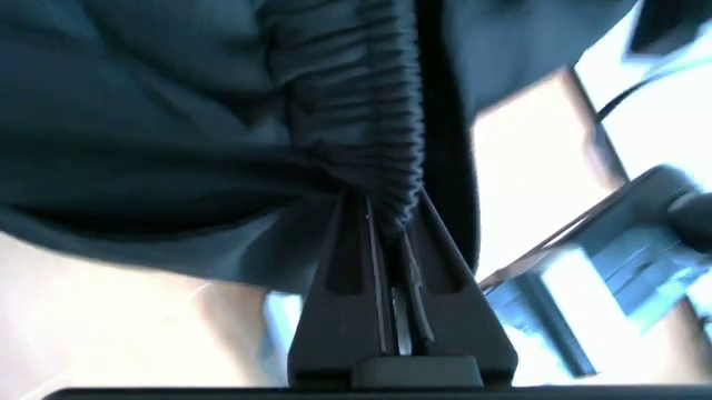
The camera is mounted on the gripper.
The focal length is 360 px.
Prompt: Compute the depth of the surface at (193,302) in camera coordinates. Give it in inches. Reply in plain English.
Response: Measured from the camera, the surface at (193,302) is 44.5 inches away.

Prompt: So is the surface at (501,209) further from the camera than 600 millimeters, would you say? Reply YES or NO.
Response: YES

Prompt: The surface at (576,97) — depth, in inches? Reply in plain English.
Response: The surface at (576,97) appears at a camera distance of 58.7 inches.

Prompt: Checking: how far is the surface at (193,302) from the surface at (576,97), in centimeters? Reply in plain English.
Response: The surface at (576,97) lies at a distance from the surface at (193,302) of about 165.8 centimeters.

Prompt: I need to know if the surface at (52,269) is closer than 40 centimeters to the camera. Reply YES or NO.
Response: NO

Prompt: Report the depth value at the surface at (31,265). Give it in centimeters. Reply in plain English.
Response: From the viewpoint of this photo, the surface at (31,265) is 103.3 centimeters away.

